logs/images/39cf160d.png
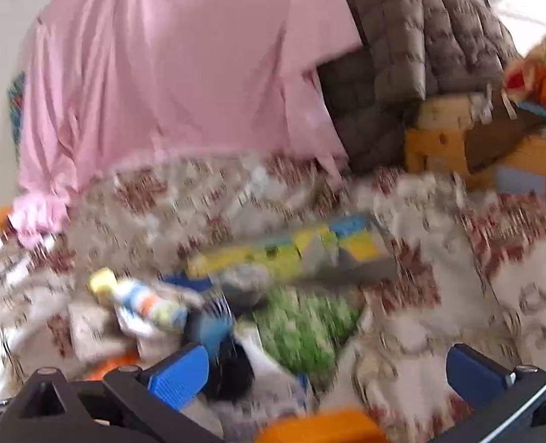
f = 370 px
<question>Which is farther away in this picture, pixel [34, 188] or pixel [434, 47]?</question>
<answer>pixel [34, 188]</answer>
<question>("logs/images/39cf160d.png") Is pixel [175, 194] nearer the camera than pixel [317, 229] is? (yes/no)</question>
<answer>no</answer>
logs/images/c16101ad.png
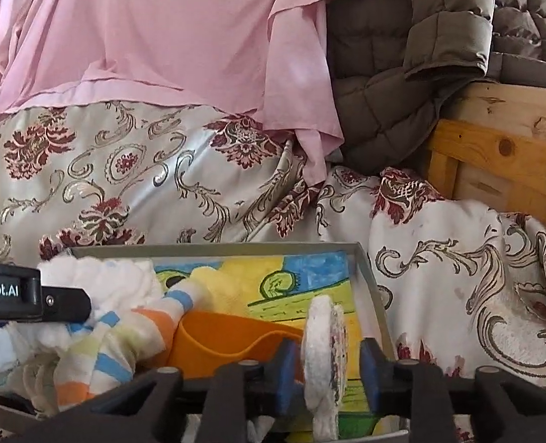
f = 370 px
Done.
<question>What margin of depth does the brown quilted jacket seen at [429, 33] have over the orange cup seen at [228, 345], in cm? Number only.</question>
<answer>25.4</answer>
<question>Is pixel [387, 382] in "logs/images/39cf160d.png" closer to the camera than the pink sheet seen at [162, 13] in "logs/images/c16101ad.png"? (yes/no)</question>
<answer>yes</answer>
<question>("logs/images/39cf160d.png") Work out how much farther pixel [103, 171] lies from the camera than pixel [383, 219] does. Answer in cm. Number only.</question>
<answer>37.2</answer>
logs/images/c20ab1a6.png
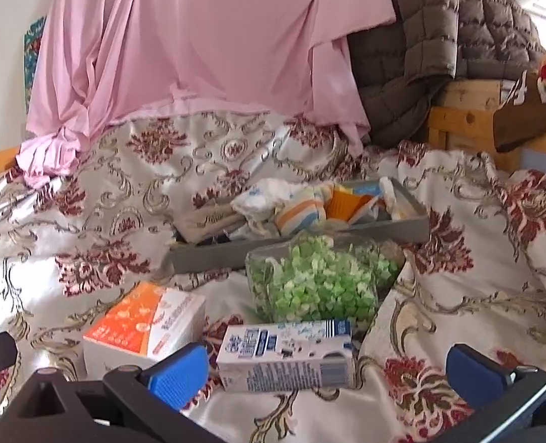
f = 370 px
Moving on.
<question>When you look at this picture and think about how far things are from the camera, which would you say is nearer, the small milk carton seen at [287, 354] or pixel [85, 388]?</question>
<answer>pixel [85, 388]</answer>
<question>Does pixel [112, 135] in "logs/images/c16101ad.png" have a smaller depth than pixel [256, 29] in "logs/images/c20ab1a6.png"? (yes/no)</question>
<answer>yes</answer>
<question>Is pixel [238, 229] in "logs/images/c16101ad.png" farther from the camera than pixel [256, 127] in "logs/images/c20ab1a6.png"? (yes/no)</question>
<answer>no</answer>
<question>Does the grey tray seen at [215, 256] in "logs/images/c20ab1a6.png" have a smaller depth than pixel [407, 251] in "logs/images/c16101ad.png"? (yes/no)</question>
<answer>no</answer>
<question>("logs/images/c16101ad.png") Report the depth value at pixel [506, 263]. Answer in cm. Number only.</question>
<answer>25.2</answer>
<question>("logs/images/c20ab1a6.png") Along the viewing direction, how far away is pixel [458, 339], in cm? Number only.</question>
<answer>29.7</answer>
